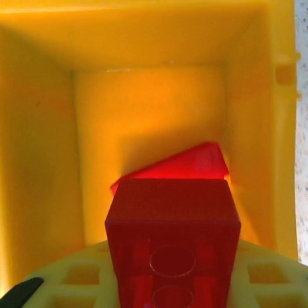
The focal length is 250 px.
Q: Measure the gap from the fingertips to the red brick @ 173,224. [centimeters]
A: 4.0 cm in a straight line.
